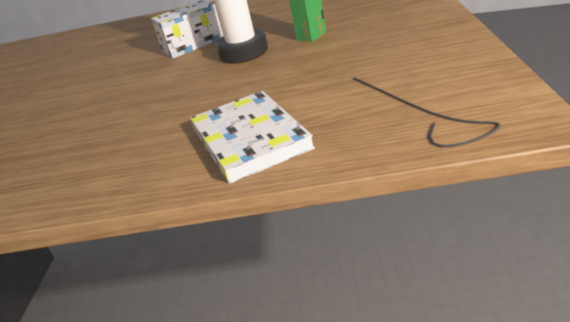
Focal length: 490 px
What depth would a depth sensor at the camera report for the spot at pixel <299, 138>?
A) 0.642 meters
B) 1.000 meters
A

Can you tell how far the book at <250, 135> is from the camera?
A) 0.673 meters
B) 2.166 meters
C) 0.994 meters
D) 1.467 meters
A

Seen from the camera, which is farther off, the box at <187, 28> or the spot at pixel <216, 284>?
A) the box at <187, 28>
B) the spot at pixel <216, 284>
B

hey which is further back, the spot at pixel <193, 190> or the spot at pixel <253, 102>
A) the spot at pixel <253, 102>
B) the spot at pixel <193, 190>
A

